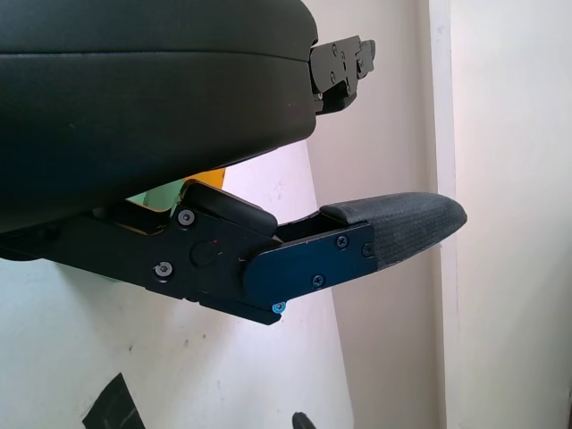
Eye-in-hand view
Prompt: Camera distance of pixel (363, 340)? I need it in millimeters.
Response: Estimated at 704 millimeters.

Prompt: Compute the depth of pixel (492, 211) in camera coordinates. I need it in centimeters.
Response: The depth is 58.3 centimeters.

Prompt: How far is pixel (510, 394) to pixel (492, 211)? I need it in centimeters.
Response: They're about 39.0 centimeters apart.

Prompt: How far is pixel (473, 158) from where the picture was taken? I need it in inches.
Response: It's about 22.1 inches away.

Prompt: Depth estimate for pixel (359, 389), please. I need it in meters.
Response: 0.741 meters, roughly.

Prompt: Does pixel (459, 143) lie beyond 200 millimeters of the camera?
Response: Yep

